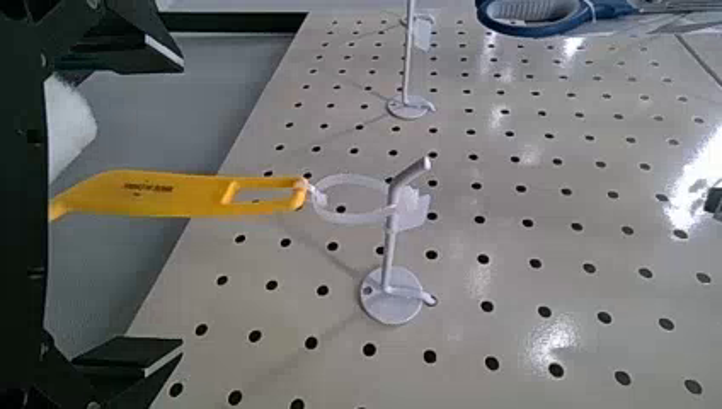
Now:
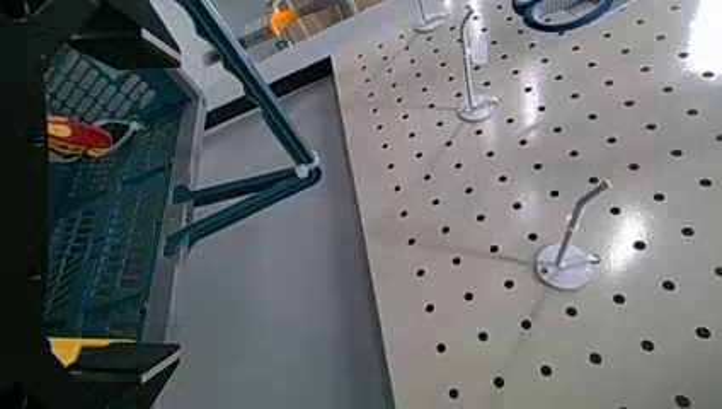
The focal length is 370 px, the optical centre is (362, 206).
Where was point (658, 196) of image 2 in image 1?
[535, 262]
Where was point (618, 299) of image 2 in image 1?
[429, 356]
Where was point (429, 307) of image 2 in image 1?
[223, 279]
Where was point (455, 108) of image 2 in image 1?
[388, 98]
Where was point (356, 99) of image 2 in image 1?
[303, 55]
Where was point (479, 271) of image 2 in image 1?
[301, 263]
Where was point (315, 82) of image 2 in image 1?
[289, 34]
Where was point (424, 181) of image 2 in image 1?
[311, 151]
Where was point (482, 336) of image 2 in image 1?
[254, 335]
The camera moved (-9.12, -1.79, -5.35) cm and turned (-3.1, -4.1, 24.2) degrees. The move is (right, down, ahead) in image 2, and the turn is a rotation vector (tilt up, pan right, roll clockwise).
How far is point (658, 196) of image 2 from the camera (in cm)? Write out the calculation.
Same point in image 1: (535, 262)
Lens distortion: small
Corrected for the turn = (535, 262) rotated by (3.1, 4.1, -24.2) degrees = (571, 160)
Disparity in x = 571 - 658 = -87 px
Pixels from centre = 571 - 362 = 209 px
Depth = (focal length · move right - pixels from centre · move ahead) / disparity = (370 · (-9.12) - 209 · (-5.35)) / (-87) = (-3374.4 - (-1118.15)) / (-87) = -2256.25 / (-87) = 25.9 cm
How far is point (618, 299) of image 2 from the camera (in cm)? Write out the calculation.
Same point in image 1: (429, 356)
Lens distortion: small
Corrected for the turn = (429, 356) rotated by (3.1, 4.1, -24.2) degrees = (507, 291)
Disparity in x = 507 - 618 = -111 px
Pixels from centre = 507 - 362 = 145 px
Depth = (focal length · move right - pixels from centre · move ahead) / disparity = (370 · (-9.12) - 145 · (-5.35)) / (-111) = (-3374.4 - (-775.75)) / (-111) = -2598.65 / (-111) = 23.4 cm
